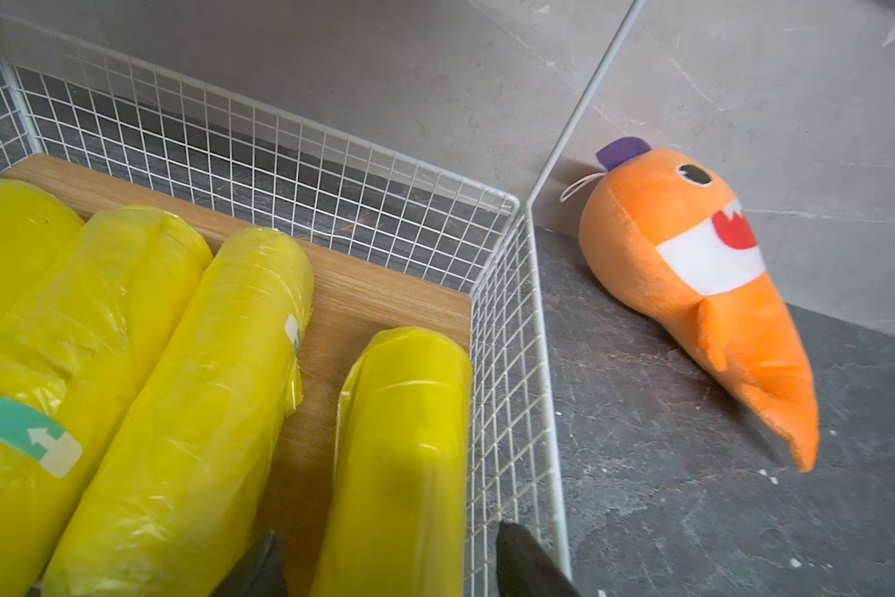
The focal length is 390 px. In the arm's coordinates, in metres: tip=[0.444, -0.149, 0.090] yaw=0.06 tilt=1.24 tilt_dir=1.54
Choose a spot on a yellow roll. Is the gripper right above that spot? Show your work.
Yellow roll: pixel (158, 530)
Spot straight below the gripper: (382, 565)
Error right in the picture ~ -0.057 m
Error up in the picture ~ 0.005 m
Picture right, in the arm's axes = (cos(yaw), sin(yaw)) = (cos(0.06), sin(0.06)) = (0.998, 0.060)
Picture up, in the arm's axes = (-sin(yaw), cos(yaw)) = (-0.060, 0.998)
Move = error right * picture right + error up * picture up = -0.057 * (0.998, 0.060) + 0.005 * (-0.060, 0.998) = (-0.057, 0.002) m
New position = tip + move = (0.444, -0.149) + (-0.057, 0.002) = (0.387, -0.147) m
Length of the move = sqrt((-0.057)**2 + 0.002**2) = 0.057 m
Lined up (within 0.02 m)? 0.057 >= 0.02, so no
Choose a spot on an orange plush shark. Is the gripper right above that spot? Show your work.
Orange plush shark: pixel (665, 233)
Spot straight below the gripper: (382, 565)
Error right in the picture ~ 0.193 m
Error up in the picture ~ 0.202 m
Picture right, in the arm's axes = (cos(yaw), sin(yaw)) = (cos(0.06), sin(0.06)) = (0.998, 0.060)
Picture up, in the arm's axes = (-sin(yaw), cos(yaw)) = (-0.060, 0.998)
Move = error right * picture right + error up * picture up = 0.193 * (0.998, 0.060) + 0.202 * (-0.060, 0.998) = (0.180, 0.213) m
New position = tip + move = (0.444, -0.149) + (0.180, 0.213) = (0.624, 0.064) m
Length of the move = sqrt(0.180**2 + 0.213**2) = 0.279 m
Lined up (within 0.02 m)? 0.279 >= 0.02, so no
